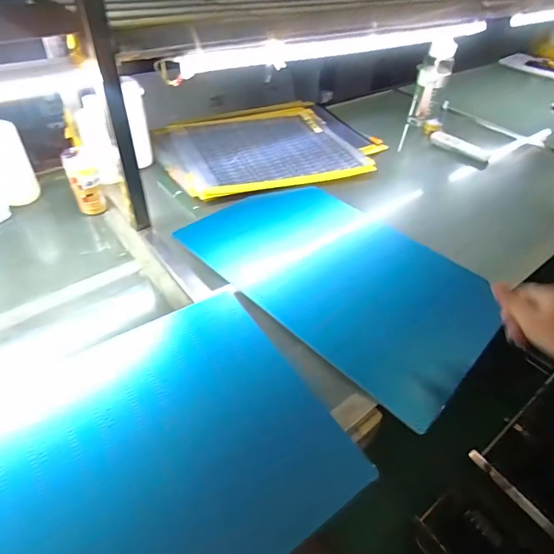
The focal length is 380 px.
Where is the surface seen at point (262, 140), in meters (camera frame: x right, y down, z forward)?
(-0.038, -0.357, 1.004)

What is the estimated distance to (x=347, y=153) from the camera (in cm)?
94.7

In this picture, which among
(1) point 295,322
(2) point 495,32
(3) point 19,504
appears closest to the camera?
(3) point 19,504

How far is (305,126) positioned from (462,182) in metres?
0.557

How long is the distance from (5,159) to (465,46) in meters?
2.117

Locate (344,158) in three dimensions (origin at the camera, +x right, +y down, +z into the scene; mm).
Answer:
(162, -285, 925)

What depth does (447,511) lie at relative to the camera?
832mm

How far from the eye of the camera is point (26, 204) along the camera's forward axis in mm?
729

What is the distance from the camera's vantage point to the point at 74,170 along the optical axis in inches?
26.53

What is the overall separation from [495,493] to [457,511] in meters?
0.252

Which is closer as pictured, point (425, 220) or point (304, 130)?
point (304, 130)

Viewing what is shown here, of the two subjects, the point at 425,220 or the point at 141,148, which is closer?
the point at 141,148

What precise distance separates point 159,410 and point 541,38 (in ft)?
6.993

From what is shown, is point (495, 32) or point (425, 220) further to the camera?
point (495, 32)

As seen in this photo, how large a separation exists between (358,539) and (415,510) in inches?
5.83

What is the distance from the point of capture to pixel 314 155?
947mm

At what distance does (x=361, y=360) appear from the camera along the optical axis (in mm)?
578

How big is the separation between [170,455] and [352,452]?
8.32 inches

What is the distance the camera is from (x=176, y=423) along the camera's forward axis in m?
0.465

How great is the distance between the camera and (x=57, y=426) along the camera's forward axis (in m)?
0.443

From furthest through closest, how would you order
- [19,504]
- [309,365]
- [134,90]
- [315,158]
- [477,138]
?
1. [477,138]
2. [315,158]
3. [134,90]
4. [309,365]
5. [19,504]

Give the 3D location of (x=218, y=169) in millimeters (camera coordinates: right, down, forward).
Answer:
(-132, -241, 863)

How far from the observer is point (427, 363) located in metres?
0.552
